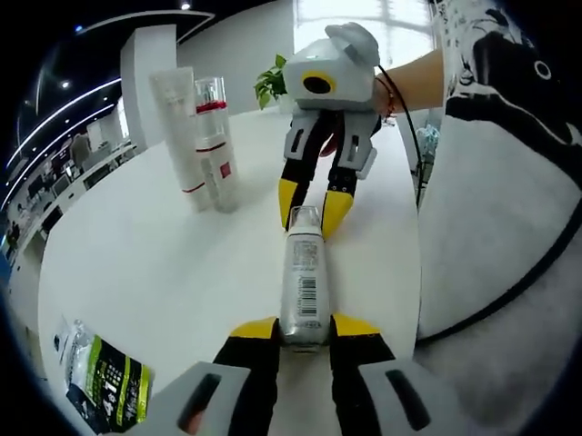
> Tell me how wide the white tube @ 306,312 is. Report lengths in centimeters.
2.9
